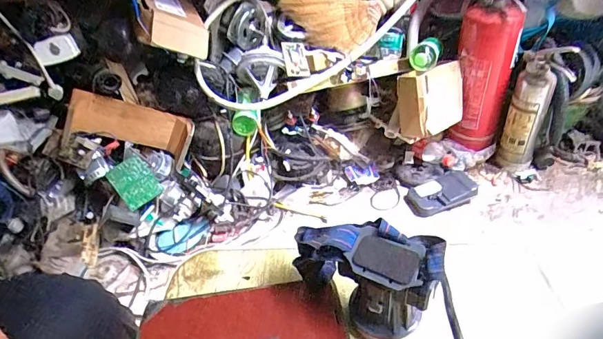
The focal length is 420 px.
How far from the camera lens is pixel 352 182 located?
3.933 feet

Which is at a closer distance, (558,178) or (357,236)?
(357,236)

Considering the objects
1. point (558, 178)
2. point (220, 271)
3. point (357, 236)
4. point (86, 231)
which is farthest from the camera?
point (558, 178)

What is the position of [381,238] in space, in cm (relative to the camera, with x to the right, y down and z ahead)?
(5.9, 5.1, 30.7)

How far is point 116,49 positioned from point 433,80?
2.722 ft

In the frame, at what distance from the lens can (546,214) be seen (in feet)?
3.555

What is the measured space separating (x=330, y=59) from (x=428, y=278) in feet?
3.026

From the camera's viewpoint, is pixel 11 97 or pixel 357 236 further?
pixel 11 97

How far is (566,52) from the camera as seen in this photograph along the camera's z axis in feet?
3.279

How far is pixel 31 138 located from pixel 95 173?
18.2 cm

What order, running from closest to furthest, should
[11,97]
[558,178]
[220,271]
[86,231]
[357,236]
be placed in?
[357,236] → [220,271] → [11,97] → [86,231] → [558,178]

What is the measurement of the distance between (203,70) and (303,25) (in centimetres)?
29.7

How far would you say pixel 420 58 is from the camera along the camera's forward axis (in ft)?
3.365

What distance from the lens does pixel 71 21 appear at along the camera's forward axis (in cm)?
98.7

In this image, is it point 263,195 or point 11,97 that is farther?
point 263,195

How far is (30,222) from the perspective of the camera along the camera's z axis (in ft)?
3.337

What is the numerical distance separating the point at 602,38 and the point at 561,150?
310 millimetres

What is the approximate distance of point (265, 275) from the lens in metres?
0.395

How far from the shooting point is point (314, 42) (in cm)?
116.5

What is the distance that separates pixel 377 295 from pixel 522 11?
970 millimetres

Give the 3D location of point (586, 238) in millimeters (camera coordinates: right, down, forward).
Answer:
(727, 177, 1062)

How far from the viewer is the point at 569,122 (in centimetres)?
116.3

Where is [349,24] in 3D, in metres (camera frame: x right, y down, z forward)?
(0.133, -0.403, 1.155)
